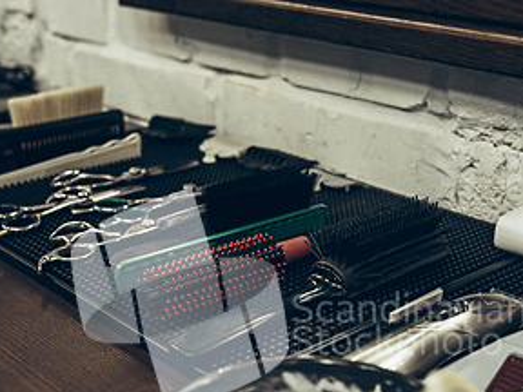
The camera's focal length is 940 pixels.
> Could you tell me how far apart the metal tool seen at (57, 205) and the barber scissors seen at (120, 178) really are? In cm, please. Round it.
around 8 cm
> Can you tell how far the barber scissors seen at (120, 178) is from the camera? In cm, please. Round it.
around 85 cm
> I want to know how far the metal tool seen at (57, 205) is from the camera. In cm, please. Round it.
around 79 cm
